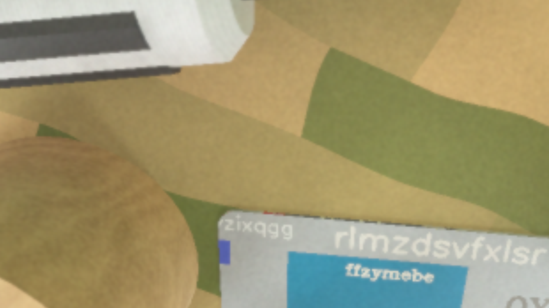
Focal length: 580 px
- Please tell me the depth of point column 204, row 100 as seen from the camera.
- Approximately 9.3 centimetres.
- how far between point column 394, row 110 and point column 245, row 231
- Approximately 3.2 centimetres.
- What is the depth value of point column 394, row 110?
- Approximately 8.7 centimetres.
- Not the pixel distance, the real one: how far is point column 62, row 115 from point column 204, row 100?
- Approximately 2.3 centimetres.
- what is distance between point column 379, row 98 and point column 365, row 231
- Approximately 2.3 centimetres.
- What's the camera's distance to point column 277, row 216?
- Approximately 9.7 centimetres.
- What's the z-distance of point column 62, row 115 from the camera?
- Approximately 9.8 centimetres.
